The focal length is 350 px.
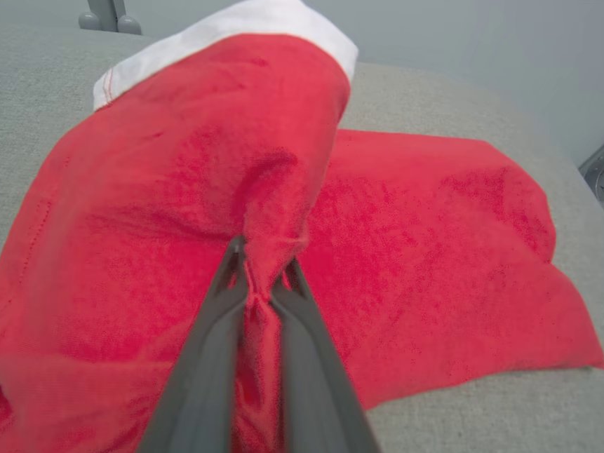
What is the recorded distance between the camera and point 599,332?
8.29 inches

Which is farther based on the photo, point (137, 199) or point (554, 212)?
point (554, 212)

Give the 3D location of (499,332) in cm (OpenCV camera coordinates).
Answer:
(9.5, 5.1, 17.6)

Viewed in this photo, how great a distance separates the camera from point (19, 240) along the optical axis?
13.9 centimetres

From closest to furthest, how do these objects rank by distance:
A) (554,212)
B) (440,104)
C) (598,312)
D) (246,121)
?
(246,121) → (598,312) → (554,212) → (440,104)

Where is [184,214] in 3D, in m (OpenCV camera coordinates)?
(-0.040, -0.004, 0.114)

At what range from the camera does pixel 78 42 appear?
281 millimetres

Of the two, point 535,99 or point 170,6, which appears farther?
point 535,99

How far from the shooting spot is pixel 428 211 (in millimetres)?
193

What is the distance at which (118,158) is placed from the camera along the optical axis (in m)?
0.120

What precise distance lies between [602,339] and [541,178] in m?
0.129

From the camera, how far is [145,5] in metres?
0.542

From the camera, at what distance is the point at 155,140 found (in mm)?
117

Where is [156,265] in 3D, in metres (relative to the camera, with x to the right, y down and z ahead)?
(-0.051, 0.014, 0.116)

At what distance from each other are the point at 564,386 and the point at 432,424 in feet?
0.259

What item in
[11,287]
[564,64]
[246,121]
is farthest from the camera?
[564,64]

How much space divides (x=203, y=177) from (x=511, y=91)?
0.721m

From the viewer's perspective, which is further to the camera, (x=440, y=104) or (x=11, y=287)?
(x=440, y=104)

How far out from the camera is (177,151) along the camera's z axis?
0.111 meters

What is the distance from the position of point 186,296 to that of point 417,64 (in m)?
0.637

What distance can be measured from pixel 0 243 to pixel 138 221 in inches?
4.05

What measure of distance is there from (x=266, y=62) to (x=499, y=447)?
0.189 meters

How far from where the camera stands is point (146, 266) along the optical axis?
4.55 inches
